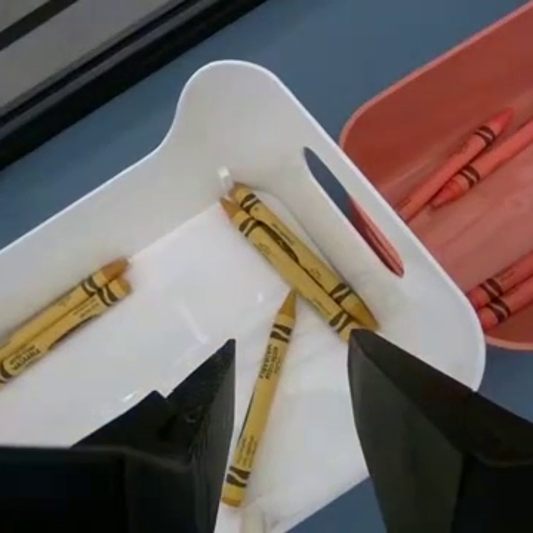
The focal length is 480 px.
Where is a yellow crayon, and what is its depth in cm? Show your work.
Position in the image: (270, 370)
Opposite edges: (230, 503), (294, 292)
Size in pixels = √((294 - 230)² + (503 - 292)²) = 220 px
Physical size ≈ 9.1 cm
Distance from the camera = focal length × physical size / size in pixels = 480 × 9.1 / 220 = 19.9 cm
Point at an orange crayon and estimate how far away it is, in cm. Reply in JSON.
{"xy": [477, 171], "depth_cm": 21.5}
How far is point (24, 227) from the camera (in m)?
0.258
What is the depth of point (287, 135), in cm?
17.6
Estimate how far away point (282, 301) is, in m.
0.218
